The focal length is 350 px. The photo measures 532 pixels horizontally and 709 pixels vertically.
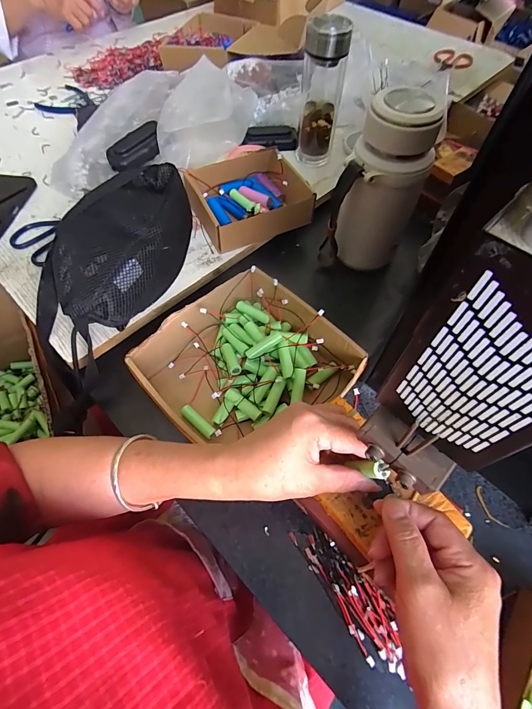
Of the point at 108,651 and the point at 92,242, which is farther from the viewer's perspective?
the point at 92,242

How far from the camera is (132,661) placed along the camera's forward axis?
0.642 feet

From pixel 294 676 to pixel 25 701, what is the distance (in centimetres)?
26.8

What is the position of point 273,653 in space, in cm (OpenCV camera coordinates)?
(0.7, 30.1, 35.4)

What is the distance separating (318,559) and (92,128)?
0.72m

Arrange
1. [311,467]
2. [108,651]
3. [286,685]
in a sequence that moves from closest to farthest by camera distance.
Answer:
1. [108,651]
2. [311,467]
3. [286,685]

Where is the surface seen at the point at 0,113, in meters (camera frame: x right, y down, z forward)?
(-0.550, -0.499, 0.729)

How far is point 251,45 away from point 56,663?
0.98m

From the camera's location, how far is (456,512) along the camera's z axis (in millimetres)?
286

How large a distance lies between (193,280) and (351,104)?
1.716 ft

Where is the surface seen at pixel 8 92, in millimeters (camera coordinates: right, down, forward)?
(-568, -577, 774)

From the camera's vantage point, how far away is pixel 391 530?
0.23 metres

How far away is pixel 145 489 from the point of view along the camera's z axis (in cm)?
27.6

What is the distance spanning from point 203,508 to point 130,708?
19.0cm

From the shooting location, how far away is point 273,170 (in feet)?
1.88

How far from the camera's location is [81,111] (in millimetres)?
702

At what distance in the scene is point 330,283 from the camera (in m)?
0.56

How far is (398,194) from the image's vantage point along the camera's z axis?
1.398ft

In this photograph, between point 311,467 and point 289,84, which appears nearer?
point 311,467

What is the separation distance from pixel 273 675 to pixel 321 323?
359mm

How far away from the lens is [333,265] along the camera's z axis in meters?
0.55

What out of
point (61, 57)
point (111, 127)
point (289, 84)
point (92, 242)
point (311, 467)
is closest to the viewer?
point (311, 467)

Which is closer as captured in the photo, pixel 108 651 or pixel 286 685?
pixel 108 651
